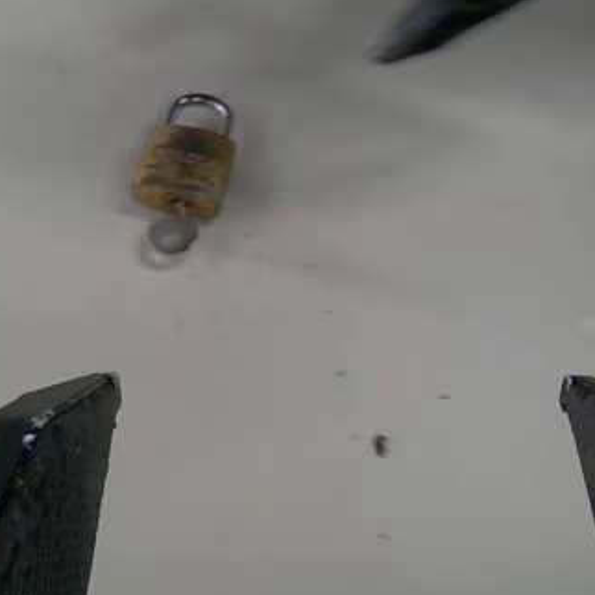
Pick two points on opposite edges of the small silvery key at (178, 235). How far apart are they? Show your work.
Actual span ≈ 1.2 cm
Opposite edges: (146, 235), (196, 235)
Apparent span = 196 − 146 = 50 px
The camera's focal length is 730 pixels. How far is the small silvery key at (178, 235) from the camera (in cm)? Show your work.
Depth = focal length × actual span ÷ apparent span = 730 × 1.2 ÷ 50 = 17.5 cm
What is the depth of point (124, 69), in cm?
20.1
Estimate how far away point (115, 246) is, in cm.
17.4
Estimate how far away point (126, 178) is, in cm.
18.4
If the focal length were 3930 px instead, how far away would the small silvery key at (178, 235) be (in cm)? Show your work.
Depth = focal length × actual span ÷ apparent span = 3930 × 1.2 ÷ 50 = 94.3 cm
